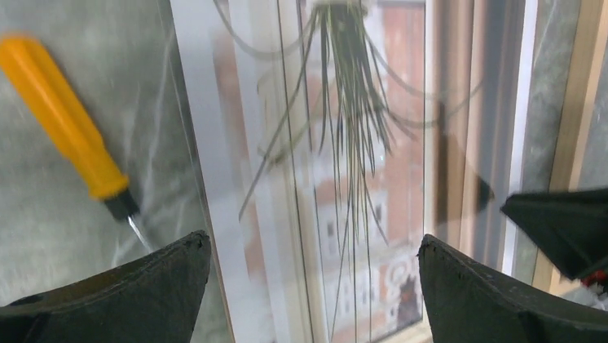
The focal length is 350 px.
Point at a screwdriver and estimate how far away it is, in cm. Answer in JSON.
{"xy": [28, 65], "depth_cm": 14.2}
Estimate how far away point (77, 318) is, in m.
0.070
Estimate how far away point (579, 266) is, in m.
0.280
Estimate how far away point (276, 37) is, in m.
0.204
